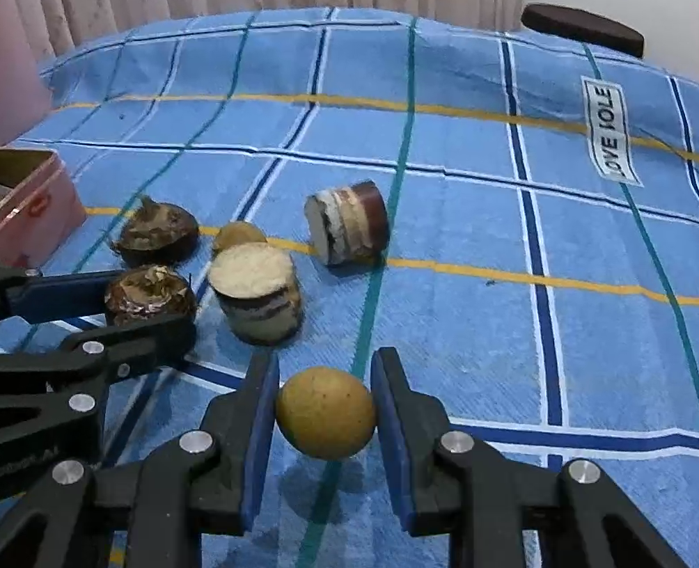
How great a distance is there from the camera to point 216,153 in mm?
271

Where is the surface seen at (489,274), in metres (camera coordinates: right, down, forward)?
(0.064, -0.004, 0.188)

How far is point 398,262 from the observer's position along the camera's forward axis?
0.197 metres

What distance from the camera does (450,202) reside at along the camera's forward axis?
0.227 metres

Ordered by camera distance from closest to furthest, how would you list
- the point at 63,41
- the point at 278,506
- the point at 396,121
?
the point at 278,506 → the point at 396,121 → the point at 63,41

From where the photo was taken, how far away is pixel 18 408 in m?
0.076

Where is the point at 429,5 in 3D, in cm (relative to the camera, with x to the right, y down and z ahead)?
(35.9, -116.2, 150.8)

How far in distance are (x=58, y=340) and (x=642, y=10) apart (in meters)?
2.542

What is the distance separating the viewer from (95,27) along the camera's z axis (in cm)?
77.1

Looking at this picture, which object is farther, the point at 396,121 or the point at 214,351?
the point at 396,121

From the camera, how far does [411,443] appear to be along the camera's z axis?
83 mm

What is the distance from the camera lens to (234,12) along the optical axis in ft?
3.400

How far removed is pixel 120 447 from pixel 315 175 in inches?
7.17

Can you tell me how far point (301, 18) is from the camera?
1.074 feet

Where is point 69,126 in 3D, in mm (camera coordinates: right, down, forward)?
(-275, -152, 334)

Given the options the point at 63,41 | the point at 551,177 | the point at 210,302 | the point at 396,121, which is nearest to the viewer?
the point at 210,302

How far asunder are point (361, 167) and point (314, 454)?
18.6cm

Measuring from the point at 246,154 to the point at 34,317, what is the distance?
0.176m

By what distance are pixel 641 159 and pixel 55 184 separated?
1.300 ft

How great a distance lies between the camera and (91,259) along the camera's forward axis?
0.201 m

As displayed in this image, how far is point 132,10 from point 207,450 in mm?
1162

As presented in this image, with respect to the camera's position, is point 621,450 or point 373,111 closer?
point 621,450

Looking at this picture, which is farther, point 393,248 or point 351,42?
point 351,42
